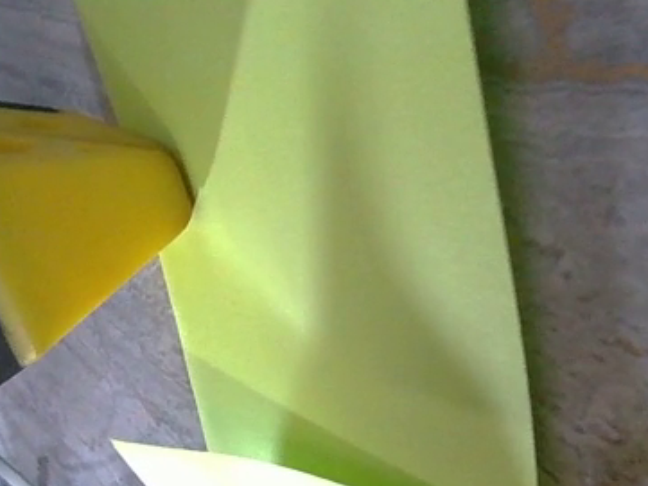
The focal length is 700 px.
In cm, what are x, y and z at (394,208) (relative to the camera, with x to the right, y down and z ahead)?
(0.9, -0.4, 9.4)

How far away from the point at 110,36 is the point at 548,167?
0.300ft

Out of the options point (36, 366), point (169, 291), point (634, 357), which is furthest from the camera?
point (36, 366)

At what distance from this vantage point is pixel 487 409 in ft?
0.31

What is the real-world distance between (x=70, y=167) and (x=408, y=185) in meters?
0.06

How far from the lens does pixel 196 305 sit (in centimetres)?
14.8

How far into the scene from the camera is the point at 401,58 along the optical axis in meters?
0.08

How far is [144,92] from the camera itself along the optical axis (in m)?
0.13

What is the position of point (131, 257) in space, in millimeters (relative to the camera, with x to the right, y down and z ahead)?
(-34, 3, 128)

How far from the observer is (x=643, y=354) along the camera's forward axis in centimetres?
7.5

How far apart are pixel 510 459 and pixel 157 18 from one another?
0.09 metres

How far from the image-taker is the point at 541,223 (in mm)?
79

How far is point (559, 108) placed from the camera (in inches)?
2.81

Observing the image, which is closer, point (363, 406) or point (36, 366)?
point (363, 406)

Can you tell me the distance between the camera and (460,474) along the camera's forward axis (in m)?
0.10

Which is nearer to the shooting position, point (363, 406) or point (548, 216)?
point (548, 216)

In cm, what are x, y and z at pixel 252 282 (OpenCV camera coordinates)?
(-1.3, 0.7, 12.8)

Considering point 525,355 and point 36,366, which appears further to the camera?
point 36,366

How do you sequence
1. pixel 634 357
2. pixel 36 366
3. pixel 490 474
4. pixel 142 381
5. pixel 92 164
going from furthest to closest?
pixel 36 366
pixel 142 381
pixel 92 164
pixel 490 474
pixel 634 357

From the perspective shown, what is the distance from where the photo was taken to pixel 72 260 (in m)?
0.12

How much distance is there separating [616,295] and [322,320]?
53 mm

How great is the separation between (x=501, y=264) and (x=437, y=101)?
0.069 ft
